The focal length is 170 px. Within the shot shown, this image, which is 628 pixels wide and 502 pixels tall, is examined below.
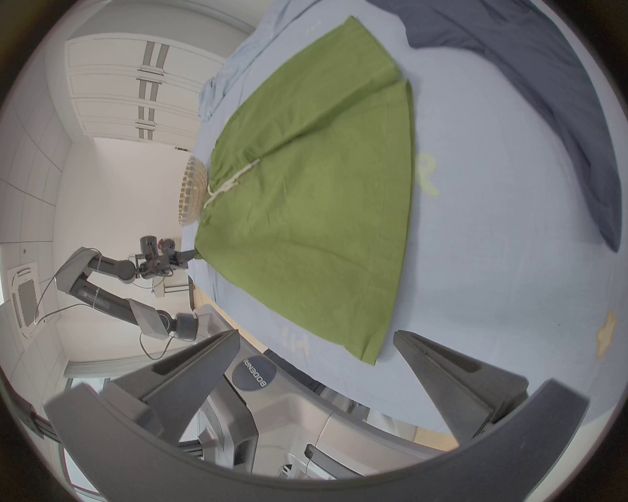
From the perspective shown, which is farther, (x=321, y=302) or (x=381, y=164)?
(x=321, y=302)

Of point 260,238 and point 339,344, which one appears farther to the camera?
point 260,238

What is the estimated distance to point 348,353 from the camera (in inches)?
5.91

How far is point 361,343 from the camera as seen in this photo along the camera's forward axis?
129 millimetres

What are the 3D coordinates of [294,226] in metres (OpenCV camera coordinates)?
(-0.022, -0.029, 0.195)

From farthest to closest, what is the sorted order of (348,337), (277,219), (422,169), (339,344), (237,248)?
1. (237,248)
2. (277,219)
3. (339,344)
4. (348,337)
5. (422,169)

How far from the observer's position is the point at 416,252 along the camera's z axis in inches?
4.51

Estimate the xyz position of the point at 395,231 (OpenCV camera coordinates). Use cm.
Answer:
(6.3, -1.5, 12.1)

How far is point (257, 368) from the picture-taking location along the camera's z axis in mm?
248

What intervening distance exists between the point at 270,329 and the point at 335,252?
0.551ft

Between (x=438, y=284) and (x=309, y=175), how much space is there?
0.16 metres

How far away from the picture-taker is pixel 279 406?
0.18 metres

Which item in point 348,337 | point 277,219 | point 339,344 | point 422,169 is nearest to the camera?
point 422,169

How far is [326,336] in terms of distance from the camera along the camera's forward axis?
151mm

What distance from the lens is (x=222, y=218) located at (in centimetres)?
34.0

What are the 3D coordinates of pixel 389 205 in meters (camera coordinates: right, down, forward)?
(0.060, -0.036, 0.125)

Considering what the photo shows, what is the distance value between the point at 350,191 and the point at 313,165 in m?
0.06

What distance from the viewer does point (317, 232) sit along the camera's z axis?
172mm

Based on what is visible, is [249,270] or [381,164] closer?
[381,164]

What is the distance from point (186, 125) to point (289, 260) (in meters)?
2.22

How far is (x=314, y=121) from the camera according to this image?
16.3cm

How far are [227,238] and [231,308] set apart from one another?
15.4 cm

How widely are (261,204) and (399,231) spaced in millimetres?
197
